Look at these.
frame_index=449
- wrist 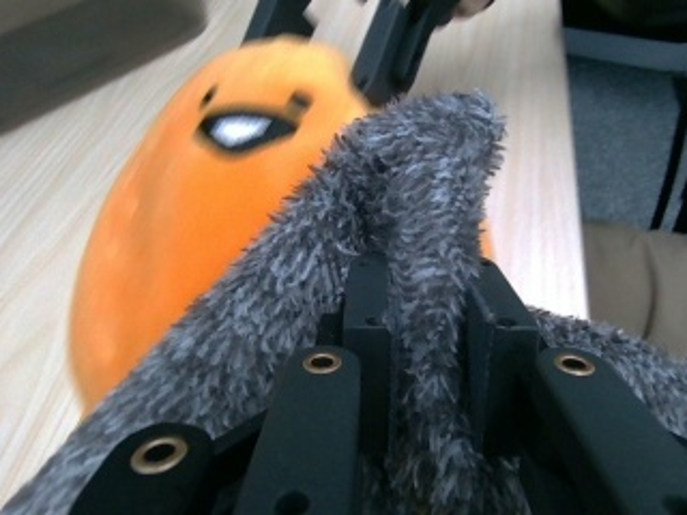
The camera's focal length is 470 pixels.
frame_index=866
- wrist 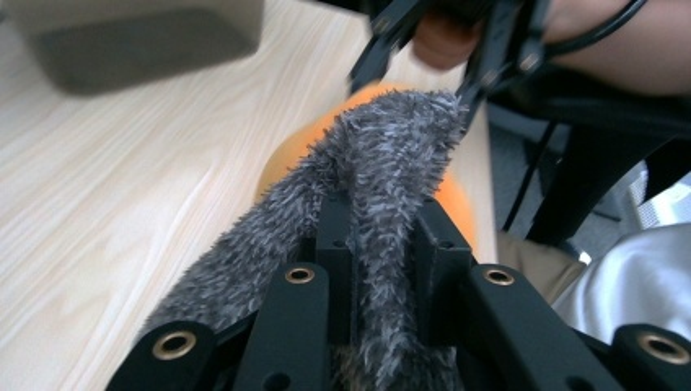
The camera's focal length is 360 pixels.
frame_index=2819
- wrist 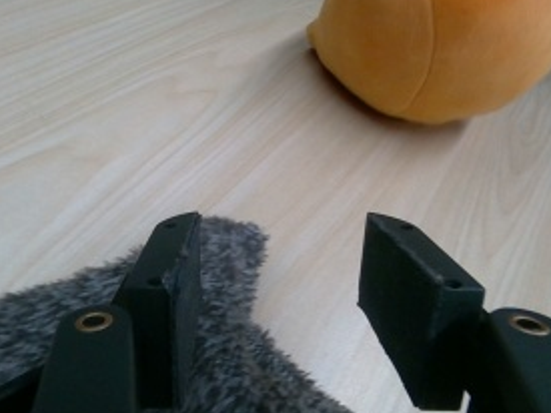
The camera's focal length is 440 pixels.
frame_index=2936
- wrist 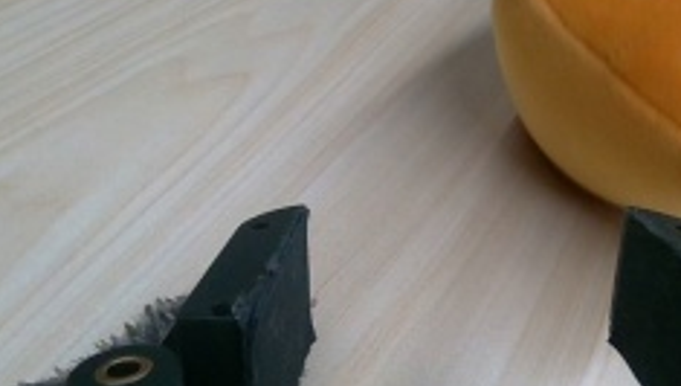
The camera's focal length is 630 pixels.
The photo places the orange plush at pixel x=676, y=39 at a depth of 6 inches.
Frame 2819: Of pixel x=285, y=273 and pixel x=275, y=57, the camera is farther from pixel x=275, y=57.
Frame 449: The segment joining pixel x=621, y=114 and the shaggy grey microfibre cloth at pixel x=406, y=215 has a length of 56 inches.
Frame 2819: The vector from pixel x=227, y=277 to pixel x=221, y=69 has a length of 6 inches.
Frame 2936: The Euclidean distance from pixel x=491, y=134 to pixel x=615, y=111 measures 3 inches.
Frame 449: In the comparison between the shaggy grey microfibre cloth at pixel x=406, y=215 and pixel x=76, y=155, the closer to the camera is the shaggy grey microfibre cloth at pixel x=406, y=215.
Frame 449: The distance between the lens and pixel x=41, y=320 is 9 inches.
